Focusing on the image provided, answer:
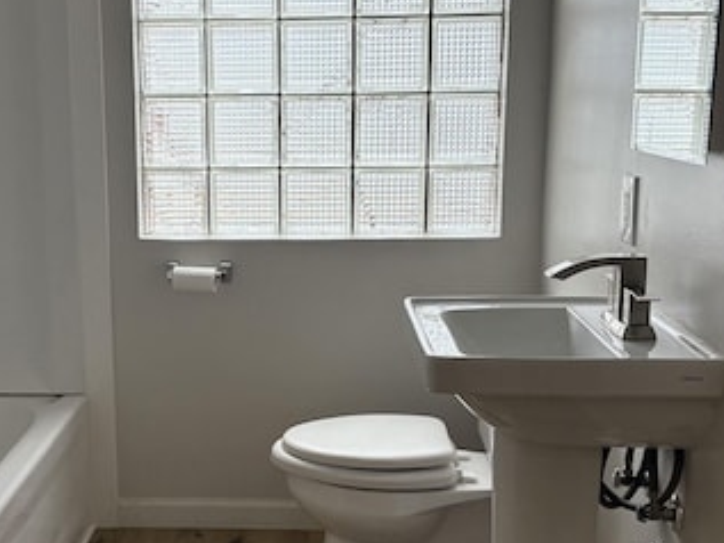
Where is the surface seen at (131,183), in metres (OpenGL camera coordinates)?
(-0.66, 0.25, -3.16)

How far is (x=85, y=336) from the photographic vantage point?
3224 millimetres

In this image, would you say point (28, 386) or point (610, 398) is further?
point (28, 386)

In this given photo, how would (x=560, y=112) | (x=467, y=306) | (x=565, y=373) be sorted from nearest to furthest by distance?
(x=565, y=373), (x=467, y=306), (x=560, y=112)

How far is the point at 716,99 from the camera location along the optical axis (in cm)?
182

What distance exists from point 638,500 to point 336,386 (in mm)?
1210

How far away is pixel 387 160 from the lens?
128 inches

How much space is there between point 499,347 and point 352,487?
59 centimetres

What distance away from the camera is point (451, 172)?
3.25 m

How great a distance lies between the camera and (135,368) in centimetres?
326

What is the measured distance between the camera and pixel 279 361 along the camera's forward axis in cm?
327

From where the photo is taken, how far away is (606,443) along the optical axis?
1920mm

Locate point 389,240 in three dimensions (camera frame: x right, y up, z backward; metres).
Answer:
(0.07, 0.09, -3.22)

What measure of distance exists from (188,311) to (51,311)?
0.41m

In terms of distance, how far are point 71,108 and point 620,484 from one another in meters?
1.82

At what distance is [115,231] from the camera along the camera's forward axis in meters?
3.18

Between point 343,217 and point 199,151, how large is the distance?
46cm

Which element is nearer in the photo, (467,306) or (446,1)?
(467,306)

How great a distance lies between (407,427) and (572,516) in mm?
938

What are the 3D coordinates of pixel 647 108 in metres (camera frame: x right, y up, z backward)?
(0.54, 0.31, -2.22)

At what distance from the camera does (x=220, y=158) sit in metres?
3.21

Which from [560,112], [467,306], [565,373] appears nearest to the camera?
[565,373]

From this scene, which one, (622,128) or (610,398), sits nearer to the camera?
(610,398)
